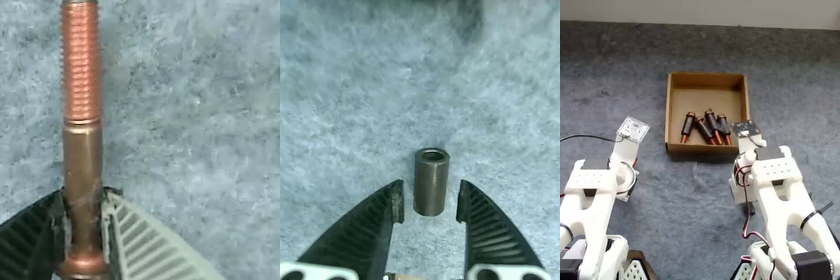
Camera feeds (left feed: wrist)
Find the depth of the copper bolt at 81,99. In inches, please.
4.3 inches
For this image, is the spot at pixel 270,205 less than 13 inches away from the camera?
Yes
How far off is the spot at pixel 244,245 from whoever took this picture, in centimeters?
13.4 centimeters
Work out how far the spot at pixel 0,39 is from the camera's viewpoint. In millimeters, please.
120 millimeters
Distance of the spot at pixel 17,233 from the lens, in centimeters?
10.6 centimeters
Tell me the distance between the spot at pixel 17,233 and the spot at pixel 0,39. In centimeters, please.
5.2 centimeters
